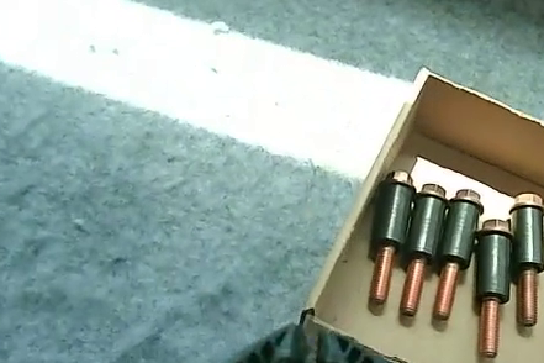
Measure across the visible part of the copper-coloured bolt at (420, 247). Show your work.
Actual size ≈ 7.4 cm
Edges: (405, 315), (435, 184)
Size in the image = √((435 - 405)² + (315 - 184)²) = 134 px
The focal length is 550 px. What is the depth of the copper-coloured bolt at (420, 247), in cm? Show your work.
Depth = focal length · actual size / size in the image = 550 · 7.4 / 134 = 30.4 cm
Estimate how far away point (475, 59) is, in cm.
38.0
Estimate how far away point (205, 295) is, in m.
0.28
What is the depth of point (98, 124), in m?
0.31
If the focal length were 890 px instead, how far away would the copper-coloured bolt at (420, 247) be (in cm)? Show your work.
Depth = focal length · actual size / size in the image = 890 · 7.4 / 134 = 49.1 cm
